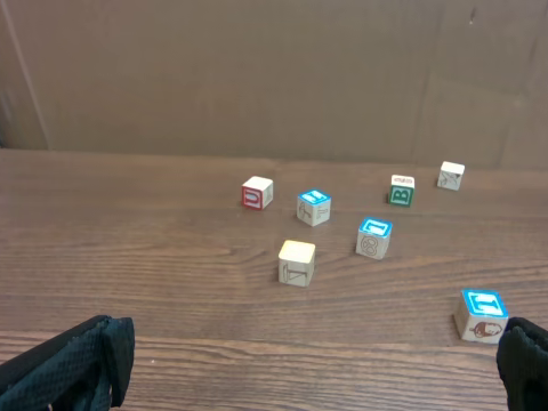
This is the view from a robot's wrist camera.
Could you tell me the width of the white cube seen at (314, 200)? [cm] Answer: Best guess: 4.0 cm.
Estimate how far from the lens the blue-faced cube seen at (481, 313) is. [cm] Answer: Maybe 29.2 cm.
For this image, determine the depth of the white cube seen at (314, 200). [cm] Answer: The depth is 43.8 cm.
